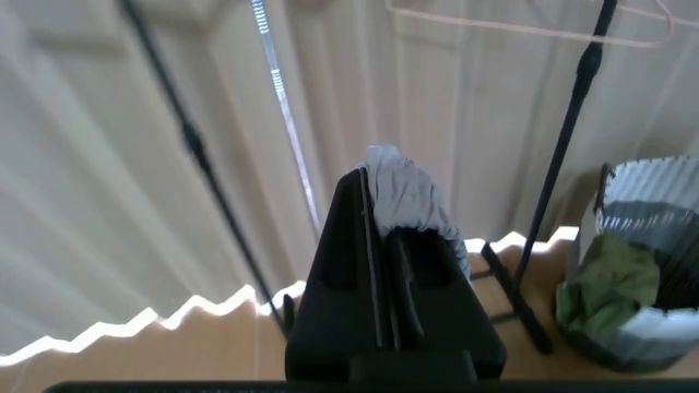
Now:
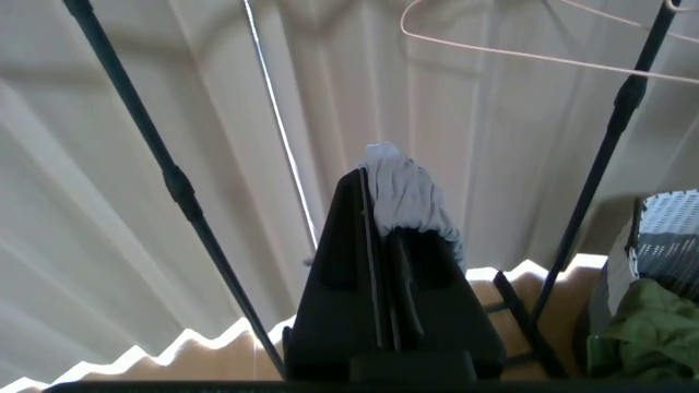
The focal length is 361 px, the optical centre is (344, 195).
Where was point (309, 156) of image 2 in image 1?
[306, 123]
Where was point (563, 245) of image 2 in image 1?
[537, 213]
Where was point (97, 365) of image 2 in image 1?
[113, 324]
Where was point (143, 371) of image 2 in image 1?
[152, 334]
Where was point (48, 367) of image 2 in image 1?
[66, 327]
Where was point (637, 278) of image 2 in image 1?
[600, 234]
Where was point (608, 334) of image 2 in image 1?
[574, 282]
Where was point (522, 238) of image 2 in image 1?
[506, 211]
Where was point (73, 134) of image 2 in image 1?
[96, 100]
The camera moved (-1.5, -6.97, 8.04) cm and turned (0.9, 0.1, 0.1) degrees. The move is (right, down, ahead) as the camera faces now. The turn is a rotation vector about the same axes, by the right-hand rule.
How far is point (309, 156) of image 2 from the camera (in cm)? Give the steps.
Same point in image 1: (306, 123)
Lens distortion: small
Without the rotation = (306, 123) rotated by (-0.9, -0.1, -0.1) degrees = (305, 129)
Disparity in y = 129 − 156 = -27 px
Pixels from centre = 129 − 195 = -66 px
Depth = (focal length × move down − pixels from centre × move ahead) ÷ disparity = (361 × (-6.97) − (-66) × 8.04) ÷ (-27) = (-2516.17 − (-530.64)) ÷ (-27) = -1985.53 ÷ (-27) = 73.5 cm
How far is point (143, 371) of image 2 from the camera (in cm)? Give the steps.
Same point in image 1: (152, 334)
Lens distortion: small
Without the rotation = (152, 334) rotated by (-0.9, -0.1, -0.1) degrees = (150, 341)
Disparity in y = 341 − 371 = -30 px
Pixels from centre = 341 − 195 = 146 px
Depth = (focal length × move down − pixels from centre × move ahead) ÷ disparity = (361 × (-6.97) − 146 × 8.04) ÷ (-30) = (-2516.17 − 1173.84) ÷ (-30) = -3690.01 ÷ (-30) = 123.0 cm
